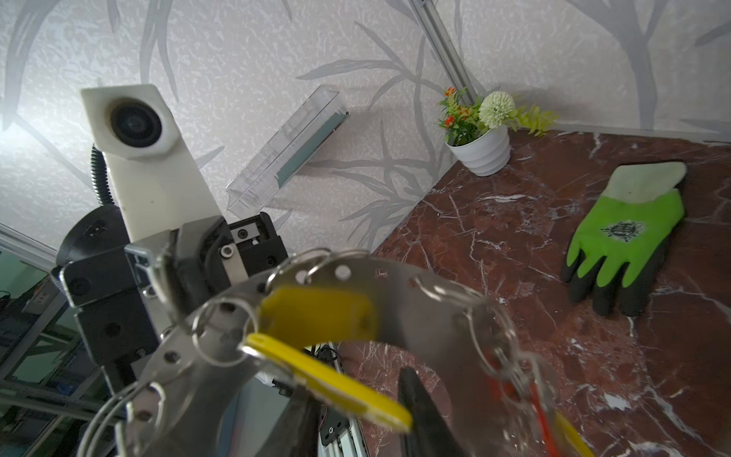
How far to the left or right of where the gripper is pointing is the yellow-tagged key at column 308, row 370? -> 1.2 centimeters left
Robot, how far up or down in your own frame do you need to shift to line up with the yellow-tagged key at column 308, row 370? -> 2.5 centimeters up
